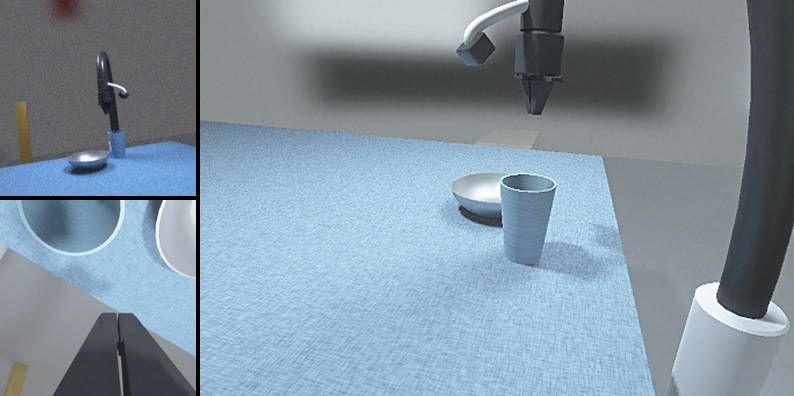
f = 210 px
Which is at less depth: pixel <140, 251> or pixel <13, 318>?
pixel <140, 251>
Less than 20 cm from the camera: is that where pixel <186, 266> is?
nope
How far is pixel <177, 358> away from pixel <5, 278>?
189.4 cm
